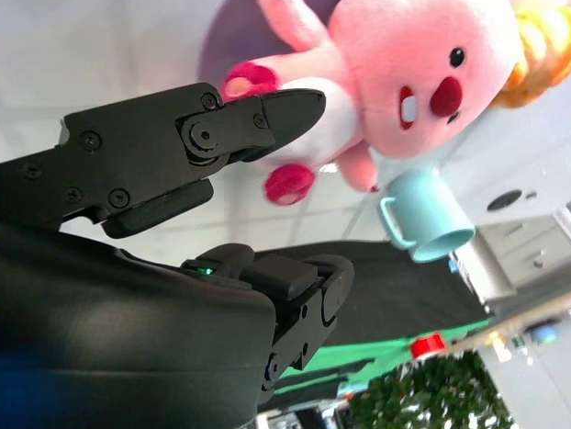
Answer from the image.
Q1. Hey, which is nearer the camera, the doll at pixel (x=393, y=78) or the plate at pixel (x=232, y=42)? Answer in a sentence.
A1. The doll sits closer.

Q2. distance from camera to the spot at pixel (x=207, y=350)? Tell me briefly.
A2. About 7.0 centimetres from the camera.

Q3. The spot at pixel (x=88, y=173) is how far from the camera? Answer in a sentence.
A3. I'd estimate 6.9 centimetres.

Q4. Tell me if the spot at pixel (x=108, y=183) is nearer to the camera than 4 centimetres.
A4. No

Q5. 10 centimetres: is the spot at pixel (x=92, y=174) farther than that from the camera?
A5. No

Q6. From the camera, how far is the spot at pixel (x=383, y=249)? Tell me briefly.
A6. Maybe 97.3 centimetres.

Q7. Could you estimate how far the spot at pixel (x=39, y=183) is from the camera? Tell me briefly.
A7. 6.3 centimetres.

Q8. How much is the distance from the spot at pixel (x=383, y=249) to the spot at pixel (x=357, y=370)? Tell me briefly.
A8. About 46.1 centimetres, straight-line.

